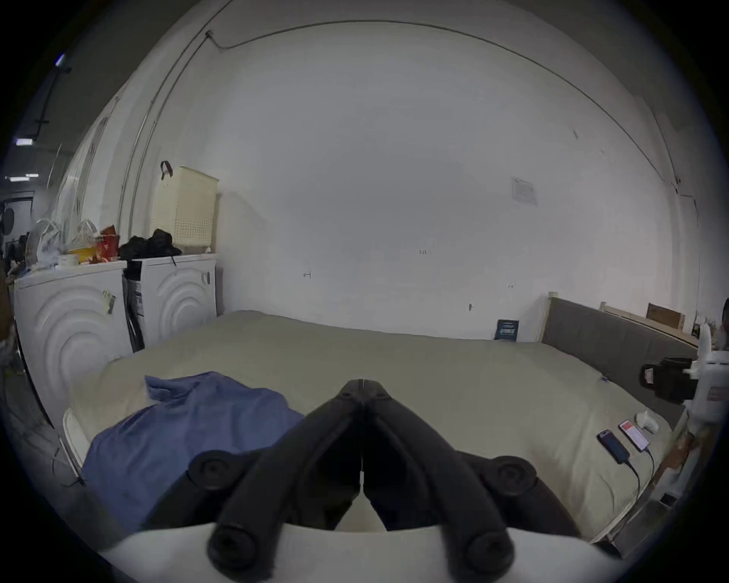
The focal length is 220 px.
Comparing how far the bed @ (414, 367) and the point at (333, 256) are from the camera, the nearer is the bed @ (414, 367).
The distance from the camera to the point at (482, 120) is 92.4 centimetres.
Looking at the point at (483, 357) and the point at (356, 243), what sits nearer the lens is the point at (483, 357).
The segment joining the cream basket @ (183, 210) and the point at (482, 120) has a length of 188.6 centimetres.
